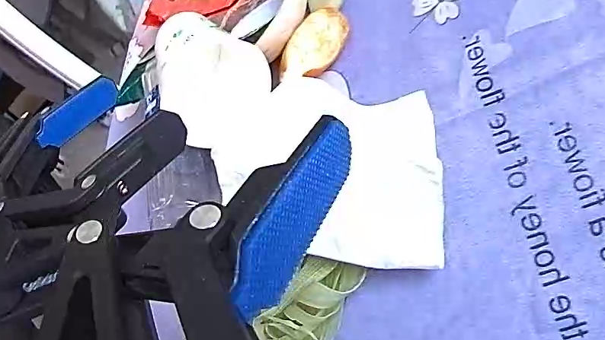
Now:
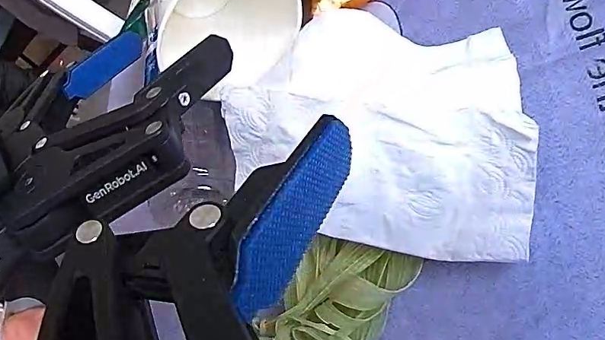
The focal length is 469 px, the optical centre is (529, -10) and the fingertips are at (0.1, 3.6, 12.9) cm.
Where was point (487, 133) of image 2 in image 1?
[413, 171]
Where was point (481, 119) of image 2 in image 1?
[408, 160]
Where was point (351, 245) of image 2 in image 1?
[314, 258]
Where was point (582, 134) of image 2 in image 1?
[485, 172]
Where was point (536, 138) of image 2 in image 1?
[449, 176]
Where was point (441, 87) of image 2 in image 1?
[378, 137]
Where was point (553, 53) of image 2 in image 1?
[463, 109]
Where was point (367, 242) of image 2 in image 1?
[325, 255]
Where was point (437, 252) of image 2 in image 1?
[377, 262]
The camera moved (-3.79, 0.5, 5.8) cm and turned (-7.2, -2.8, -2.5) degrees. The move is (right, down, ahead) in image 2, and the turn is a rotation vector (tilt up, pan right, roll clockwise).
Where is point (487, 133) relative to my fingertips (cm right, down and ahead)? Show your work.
In image 1: (413, 171)
Lens distortion: too large to triangulate
Estimated depth ≈ 16.5 cm
Right of the camera ≈ -1.5 cm
Down from the camera ≈ 5.2 cm
From the fingertips = (right, down, depth) - fingertips = (-1.5, 5.2, 16.5) - (0.1, 3.6, 12.9) = (-1.6, 1.6, 3.6) cm
Would closing now pinch that exact spot? no
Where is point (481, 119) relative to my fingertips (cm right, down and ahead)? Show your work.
In image 1: (408, 160)
Lens distortion: too large to triangulate
Estimated depth ≈ 16.6 cm
Right of the camera = (x - centre x) * depth / focal length = (481 - 529) * 16.6 / 469 = -1.7 cm
Down from the camera = (y - centre y) * depth / focal length = (119 - (-10)) * 16.6 / 469 = 4.6 cm
From the fingertips = (right, down, depth) - fingertips = (-1.7, 4.6, 16.6) - (0.1, 3.6, 12.9) = (-1.8, 1.0, 3.7) cm
Would closing now pinch that exact spot? no
